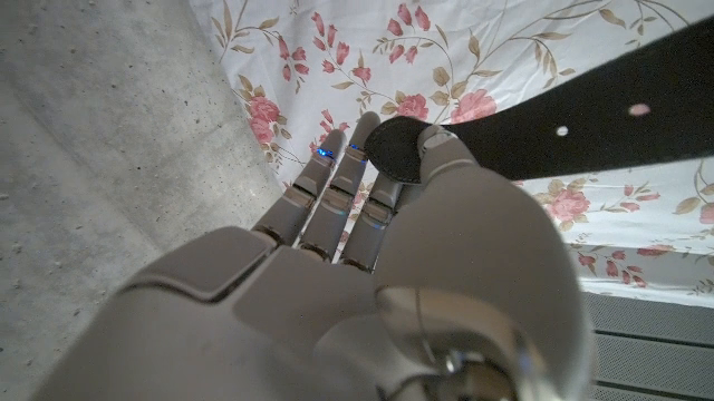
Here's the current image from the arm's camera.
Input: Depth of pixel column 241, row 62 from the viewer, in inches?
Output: 15.9 inches
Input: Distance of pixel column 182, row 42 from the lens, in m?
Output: 0.448 metres
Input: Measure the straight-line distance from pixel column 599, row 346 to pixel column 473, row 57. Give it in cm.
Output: 140.7 centimetres
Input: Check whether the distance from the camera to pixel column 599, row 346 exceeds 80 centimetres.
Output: yep
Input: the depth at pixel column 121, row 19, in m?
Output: 0.357 metres
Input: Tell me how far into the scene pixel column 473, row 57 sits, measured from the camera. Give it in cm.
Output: 32.3 centimetres
